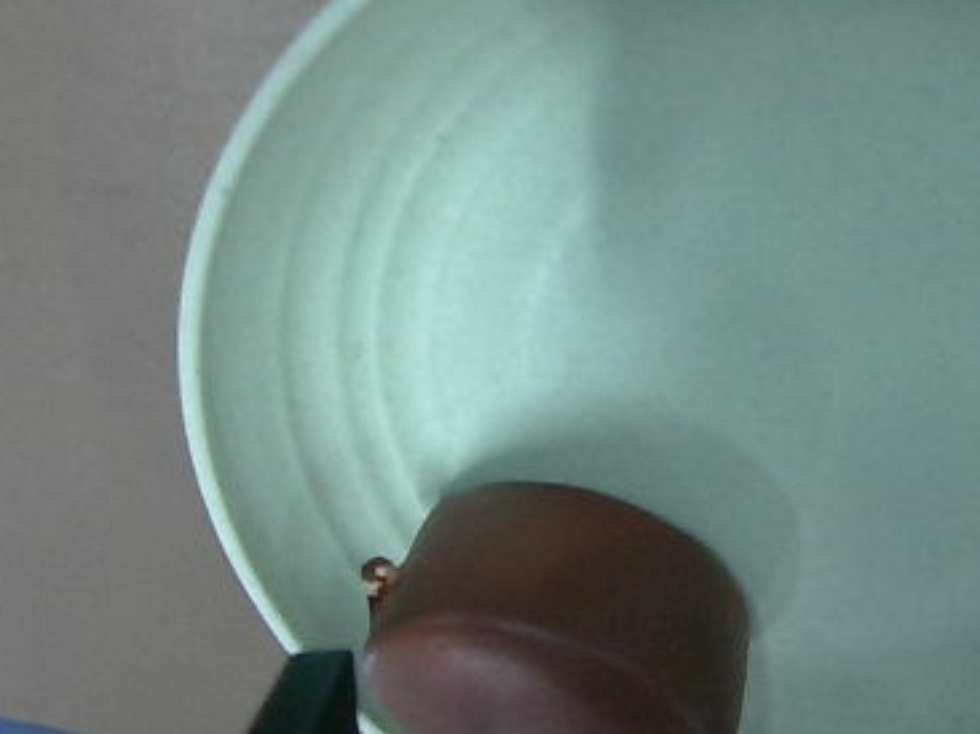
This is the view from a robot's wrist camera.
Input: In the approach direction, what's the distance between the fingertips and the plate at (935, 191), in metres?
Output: Roughly 0.019 metres.
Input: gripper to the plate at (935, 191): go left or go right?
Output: Right for the plate at (935, 191).
